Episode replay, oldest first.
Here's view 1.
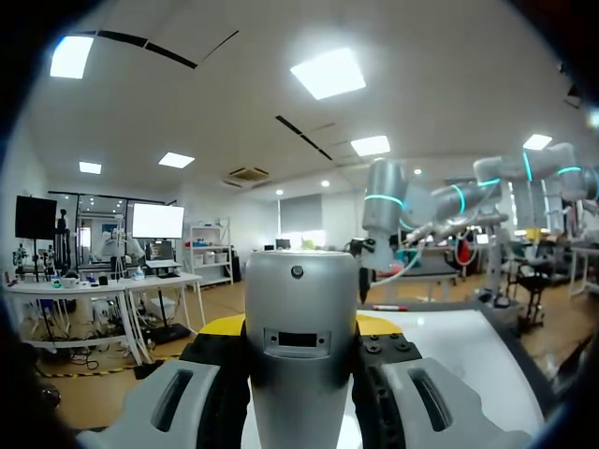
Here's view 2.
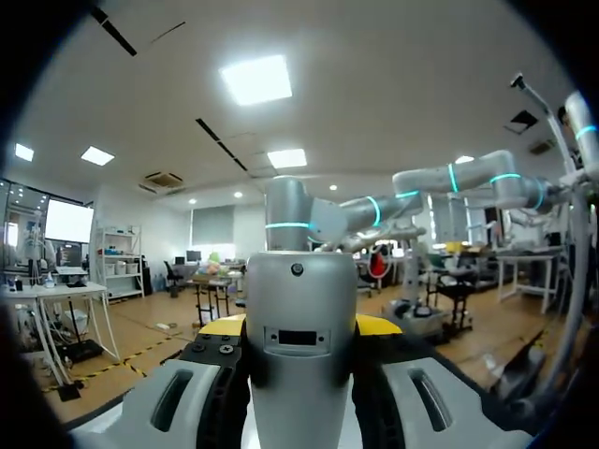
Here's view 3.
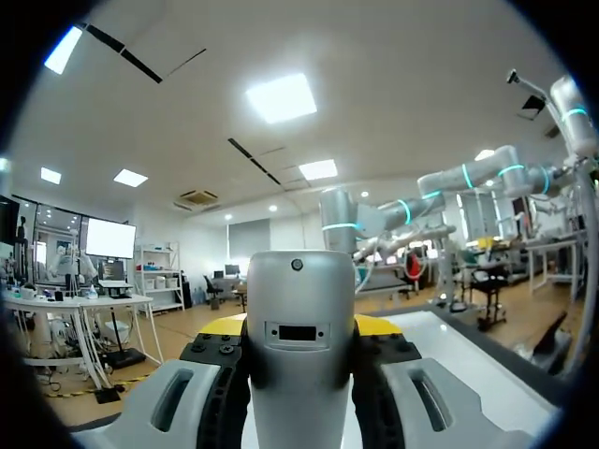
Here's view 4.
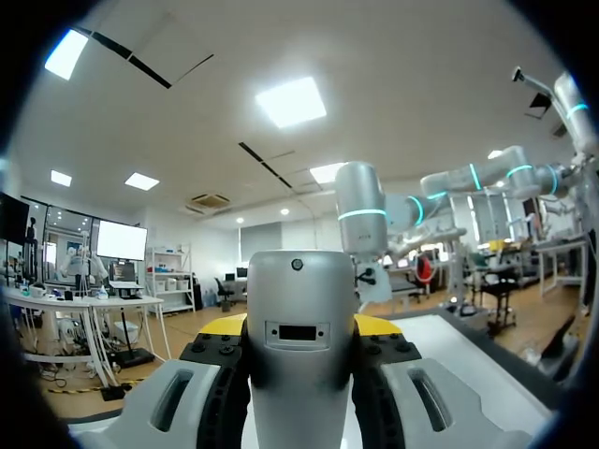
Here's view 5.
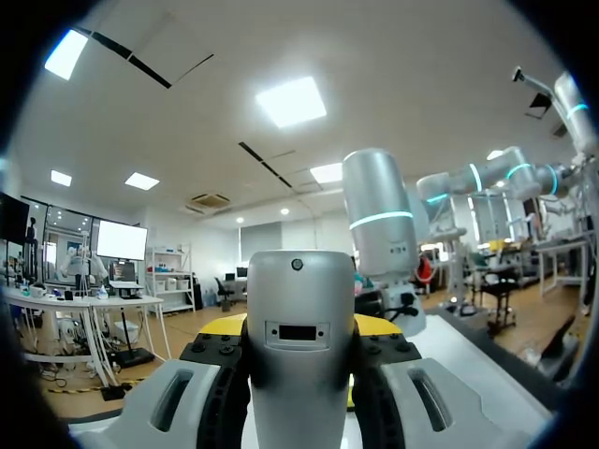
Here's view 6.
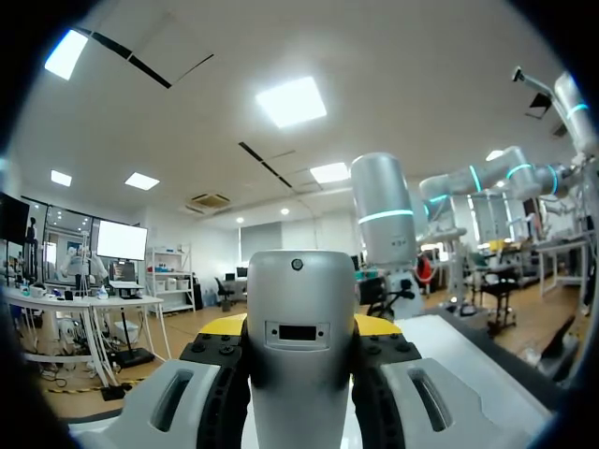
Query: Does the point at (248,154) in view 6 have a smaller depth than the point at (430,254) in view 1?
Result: Yes.
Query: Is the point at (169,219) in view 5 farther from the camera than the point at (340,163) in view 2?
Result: Yes.
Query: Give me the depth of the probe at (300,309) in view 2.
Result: 0.07 m.
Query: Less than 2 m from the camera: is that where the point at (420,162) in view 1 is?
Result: No.
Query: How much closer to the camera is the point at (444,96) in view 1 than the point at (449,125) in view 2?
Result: 0.48 m.
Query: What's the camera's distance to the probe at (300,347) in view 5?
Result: 0.07 m.
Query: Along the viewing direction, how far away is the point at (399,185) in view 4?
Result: 3.94 m.
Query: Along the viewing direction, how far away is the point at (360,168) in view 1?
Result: 3.95 m.
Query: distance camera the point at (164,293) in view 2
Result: 4.01 m.
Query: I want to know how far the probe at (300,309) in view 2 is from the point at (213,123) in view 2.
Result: 2.67 m.
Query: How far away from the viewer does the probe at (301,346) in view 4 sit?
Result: 0.07 m.
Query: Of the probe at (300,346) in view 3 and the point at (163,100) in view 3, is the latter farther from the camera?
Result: Yes.
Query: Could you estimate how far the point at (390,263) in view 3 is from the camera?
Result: 4.50 m.
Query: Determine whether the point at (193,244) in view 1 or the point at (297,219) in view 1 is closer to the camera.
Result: The point at (193,244) in view 1.
